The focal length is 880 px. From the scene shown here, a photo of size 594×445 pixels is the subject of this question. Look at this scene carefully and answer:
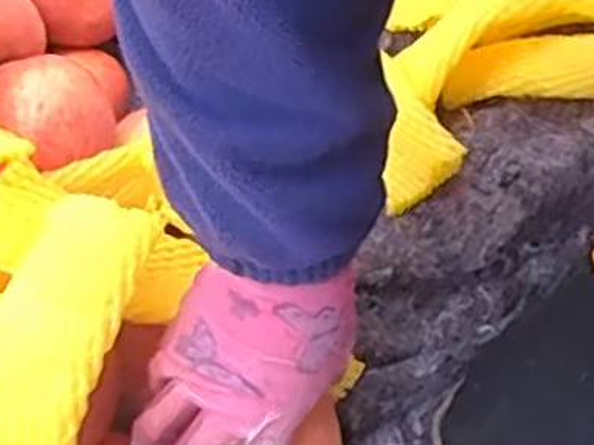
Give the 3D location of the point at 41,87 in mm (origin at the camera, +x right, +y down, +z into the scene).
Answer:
(-143, -75, 480)

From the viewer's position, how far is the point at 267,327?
0.40 m

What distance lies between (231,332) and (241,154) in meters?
0.12

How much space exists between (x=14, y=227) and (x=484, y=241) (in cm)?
27.3

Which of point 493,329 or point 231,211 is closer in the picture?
point 231,211

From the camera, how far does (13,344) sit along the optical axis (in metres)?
0.39

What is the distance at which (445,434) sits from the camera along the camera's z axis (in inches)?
20.13

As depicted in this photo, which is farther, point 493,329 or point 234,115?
point 493,329

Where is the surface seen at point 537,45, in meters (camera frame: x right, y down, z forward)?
(0.151, -0.112, 0.557)

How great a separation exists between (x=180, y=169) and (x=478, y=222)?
25.5cm

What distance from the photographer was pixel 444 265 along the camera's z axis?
540mm

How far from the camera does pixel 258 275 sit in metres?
0.38

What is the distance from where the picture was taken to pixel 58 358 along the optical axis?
0.39 meters

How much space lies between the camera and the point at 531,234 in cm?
54.6

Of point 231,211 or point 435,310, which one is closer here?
point 231,211

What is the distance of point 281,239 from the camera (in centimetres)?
34.1

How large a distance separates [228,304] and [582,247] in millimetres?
255

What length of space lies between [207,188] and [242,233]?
0.077 ft

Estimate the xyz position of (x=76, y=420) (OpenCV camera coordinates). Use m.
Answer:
(-0.095, 0.085, 0.386)

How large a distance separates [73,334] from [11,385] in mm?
34

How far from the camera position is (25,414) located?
38.2cm
